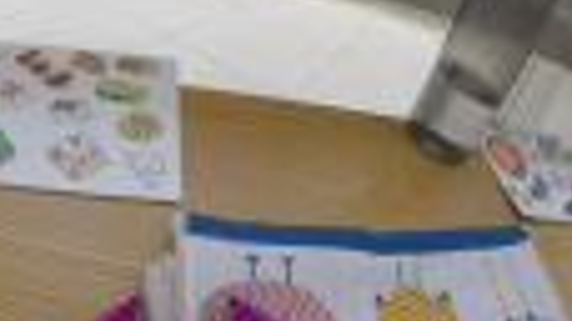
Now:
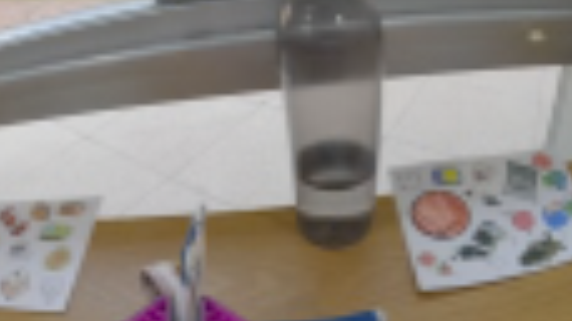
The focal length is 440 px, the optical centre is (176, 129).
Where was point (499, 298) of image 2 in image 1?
[561, 235]
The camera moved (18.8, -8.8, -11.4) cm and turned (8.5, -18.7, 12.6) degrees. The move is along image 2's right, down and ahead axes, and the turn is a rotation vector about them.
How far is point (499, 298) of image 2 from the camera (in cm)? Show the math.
Same point in image 1: (561, 235)
Lens distortion: too large to triangulate
Estimated depth ≈ 24.1 cm
